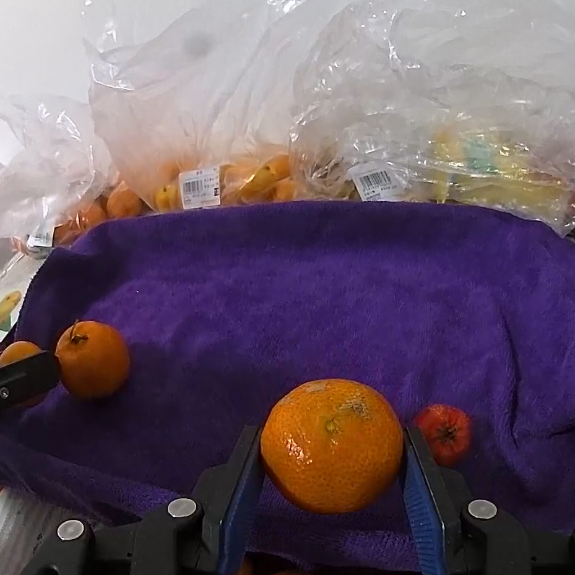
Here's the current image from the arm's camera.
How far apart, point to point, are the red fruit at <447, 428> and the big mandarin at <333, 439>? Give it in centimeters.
5.5 centimetres
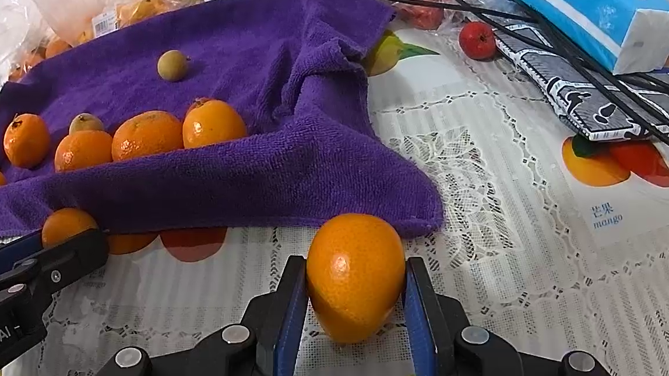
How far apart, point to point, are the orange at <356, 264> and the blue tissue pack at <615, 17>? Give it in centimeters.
21.6 centimetres
